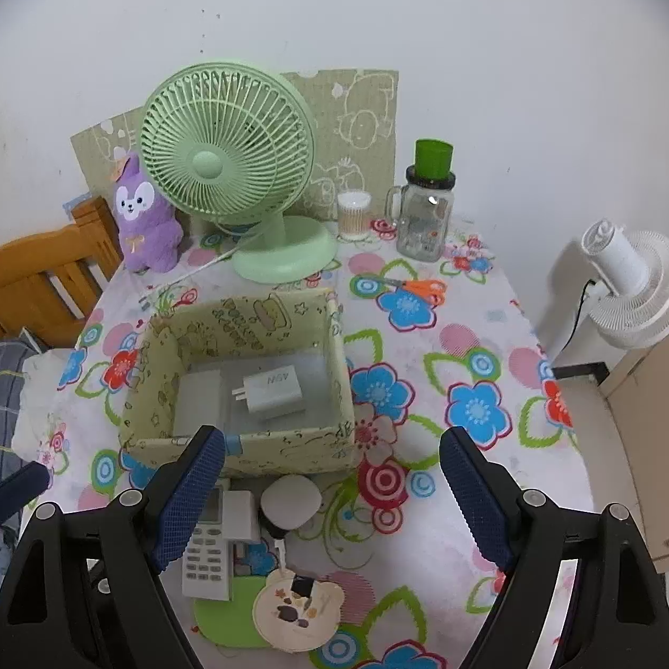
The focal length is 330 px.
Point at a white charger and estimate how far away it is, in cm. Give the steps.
Position in the image: (273, 388)
Edges: (245, 401), (300, 386)
Apparent size = √((300 - 245)² + (401 - 386)²) = 57 px
True size ≈ 5.8 cm
Distance from the camera = focal length × true size / apparent size = 330 × 5.8 / 57 = 33.6 cm
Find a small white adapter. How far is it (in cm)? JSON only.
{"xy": [241, 514], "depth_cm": 24.5}
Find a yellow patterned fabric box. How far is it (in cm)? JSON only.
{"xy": [281, 448], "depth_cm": 23.0}
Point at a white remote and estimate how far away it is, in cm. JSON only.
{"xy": [207, 549], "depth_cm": 23.2}
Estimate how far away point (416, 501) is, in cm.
27.6
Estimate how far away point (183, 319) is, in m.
0.32
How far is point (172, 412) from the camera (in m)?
0.31
